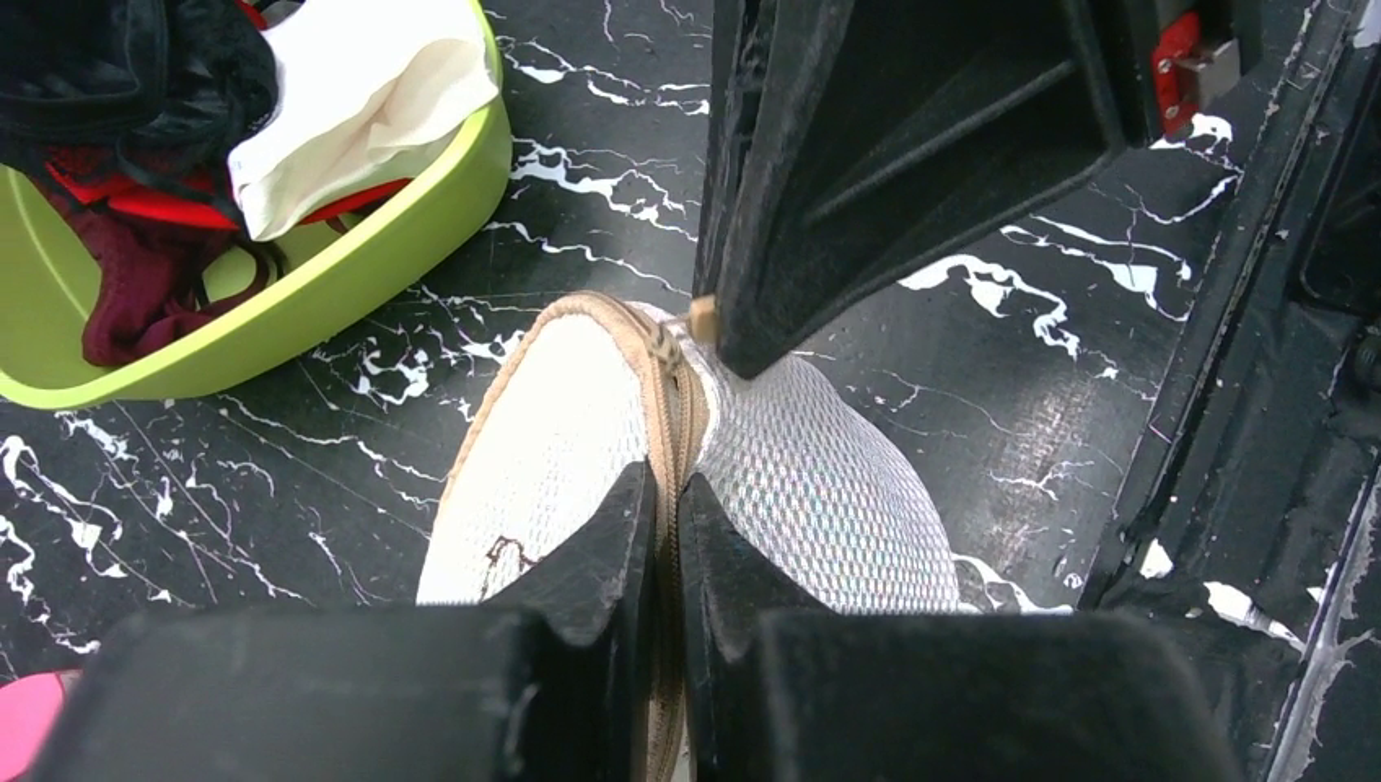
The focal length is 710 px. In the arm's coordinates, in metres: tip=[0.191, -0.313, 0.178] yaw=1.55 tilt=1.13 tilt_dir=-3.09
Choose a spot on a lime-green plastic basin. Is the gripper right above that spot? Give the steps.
Lime-green plastic basin: pixel (342, 269)
Where the gripper would land: (733, 533)
Error right in the image ≈ -0.157 m
Error up in the image ≈ 0.106 m
Image right, in the arm's axes = (cos(yaw), sin(yaw)) = (cos(1.55), sin(1.55)) = (0.021, 1.000)
Image up, in the arm's axes = (-sin(yaw), cos(yaw)) = (-1.000, 0.021)
Move = error right × image right + error up × image up = -0.157 × (0.021, 1.000) + 0.106 × (-1.000, 0.021) = (-0.109, -0.155) m
Target = tip + move = (0.191, -0.313) + (-0.109, -0.155) = (0.082, -0.468) m
Distance to move = √((-0.109)² + (-0.155)²) = 0.189 m
Lined up (within 0.02 m)? 0.189 ≥ 0.02, so no
